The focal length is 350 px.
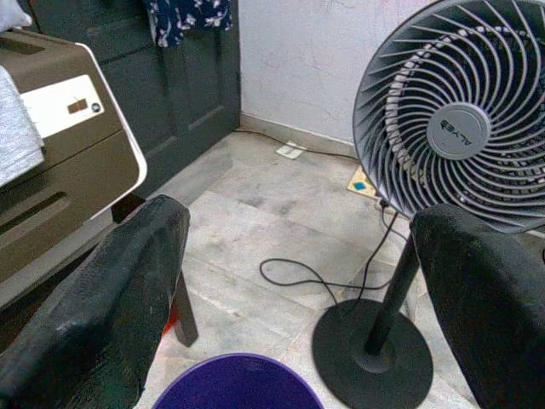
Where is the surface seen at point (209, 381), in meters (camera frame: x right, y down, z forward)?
(-0.104, 0.298, 0.575)

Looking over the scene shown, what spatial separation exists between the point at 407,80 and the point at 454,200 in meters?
0.149

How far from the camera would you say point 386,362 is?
0.844 metres

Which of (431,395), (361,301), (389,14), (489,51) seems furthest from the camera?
(389,14)

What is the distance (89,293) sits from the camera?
0.058 m

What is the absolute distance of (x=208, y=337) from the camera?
2.978 feet

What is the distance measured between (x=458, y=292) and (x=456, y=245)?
10mm

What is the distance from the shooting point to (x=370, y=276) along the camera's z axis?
106.0 cm

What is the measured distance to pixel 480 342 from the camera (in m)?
0.070

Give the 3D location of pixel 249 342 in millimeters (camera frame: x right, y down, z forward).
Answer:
(-59, 366, 901)

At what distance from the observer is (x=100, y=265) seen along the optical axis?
6.4 centimetres

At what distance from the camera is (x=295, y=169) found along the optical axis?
1.449 m

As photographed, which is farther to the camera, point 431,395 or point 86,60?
point 431,395

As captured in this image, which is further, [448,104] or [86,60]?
[86,60]

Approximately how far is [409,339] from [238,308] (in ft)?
1.494

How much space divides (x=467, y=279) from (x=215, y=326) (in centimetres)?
93.4

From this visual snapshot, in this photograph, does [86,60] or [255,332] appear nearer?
[86,60]

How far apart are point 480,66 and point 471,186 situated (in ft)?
0.421

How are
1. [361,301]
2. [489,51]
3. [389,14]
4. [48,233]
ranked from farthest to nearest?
[389,14] > [361,301] > [48,233] > [489,51]

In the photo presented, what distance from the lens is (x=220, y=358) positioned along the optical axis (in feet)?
1.842

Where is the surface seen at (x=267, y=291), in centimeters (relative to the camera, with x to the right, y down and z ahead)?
(-1.5, 26.3, 101.4)

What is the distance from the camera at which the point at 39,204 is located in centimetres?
41.6

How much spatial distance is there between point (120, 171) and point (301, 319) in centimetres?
64.9
